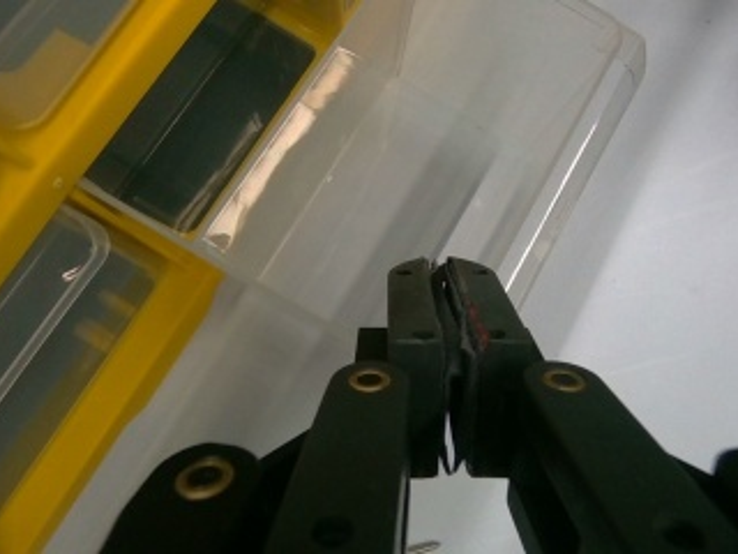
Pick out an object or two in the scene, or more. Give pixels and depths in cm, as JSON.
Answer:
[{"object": "open bin", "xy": [441, 174], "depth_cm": 23.8}]

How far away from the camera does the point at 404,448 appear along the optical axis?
6.1cm

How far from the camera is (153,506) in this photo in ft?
0.179

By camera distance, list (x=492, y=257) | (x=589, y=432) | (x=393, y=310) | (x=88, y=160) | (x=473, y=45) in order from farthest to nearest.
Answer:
(x=473, y=45) → (x=492, y=257) → (x=88, y=160) → (x=393, y=310) → (x=589, y=432)

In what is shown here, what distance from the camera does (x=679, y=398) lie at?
0.219 metres

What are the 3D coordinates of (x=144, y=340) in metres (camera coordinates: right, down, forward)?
(-0.086, 0.024, 0.195)

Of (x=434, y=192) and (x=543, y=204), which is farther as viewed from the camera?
(x=434, y=192)

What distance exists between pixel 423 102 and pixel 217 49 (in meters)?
0.096

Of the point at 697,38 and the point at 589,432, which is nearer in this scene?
the point at 589,432

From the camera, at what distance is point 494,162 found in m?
0.240

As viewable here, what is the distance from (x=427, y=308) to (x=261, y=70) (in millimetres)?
167

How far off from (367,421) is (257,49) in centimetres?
19.9

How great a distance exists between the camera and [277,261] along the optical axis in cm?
22.8

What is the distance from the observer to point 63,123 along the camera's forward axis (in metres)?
0.110

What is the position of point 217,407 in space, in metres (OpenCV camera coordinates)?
(-0.064, 0.055, 0.215)

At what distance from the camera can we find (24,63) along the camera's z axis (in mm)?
98

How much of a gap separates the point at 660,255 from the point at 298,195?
0.174m

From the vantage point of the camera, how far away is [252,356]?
220 mm
